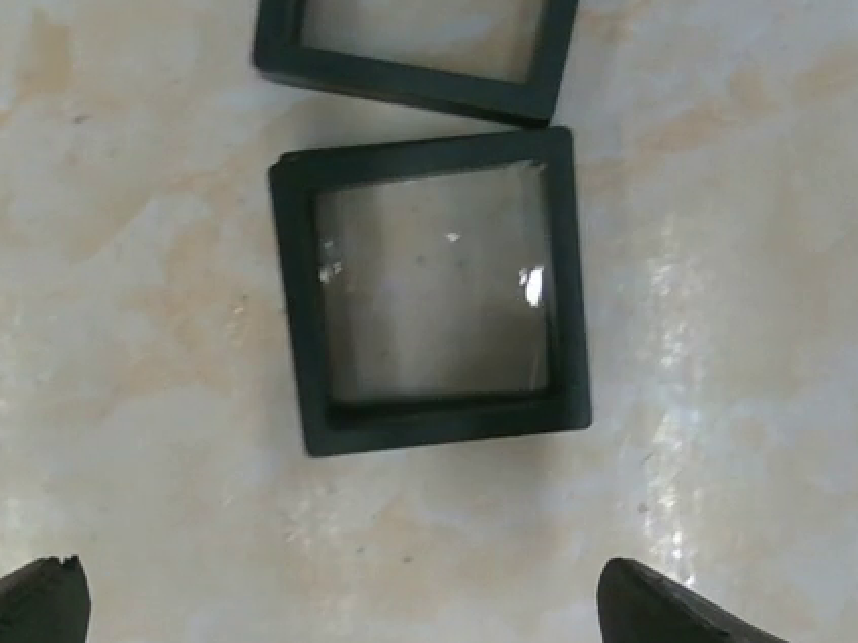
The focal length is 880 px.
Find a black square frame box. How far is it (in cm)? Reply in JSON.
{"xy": [384, 424], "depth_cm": 21.4}
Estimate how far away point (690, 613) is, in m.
0.111
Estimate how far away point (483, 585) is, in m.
0.240
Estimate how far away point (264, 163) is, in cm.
22.1
